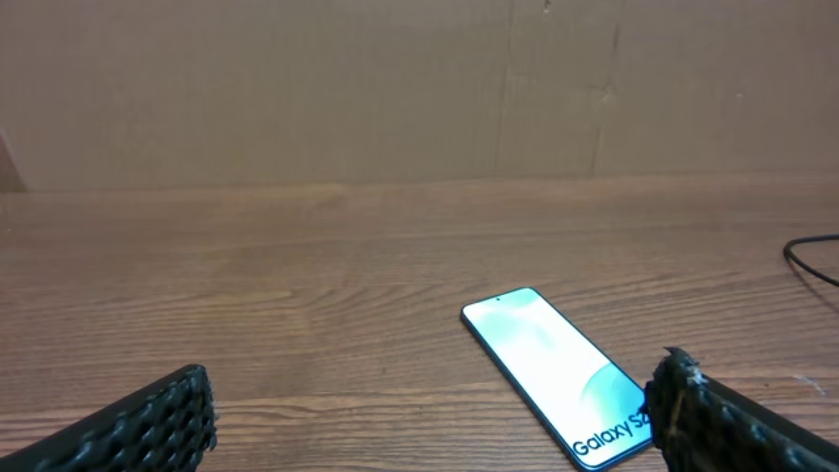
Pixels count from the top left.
gripper to the phone at 581,393: go left or go right?
=> right
Would moving the gripper 6 cm in its pointing direction leave it still before the phone at 581,393?
=> yes
Should the gripper go up or down in the onboard camera view so it's aimed squarely at the phone at 581,393?
=> down
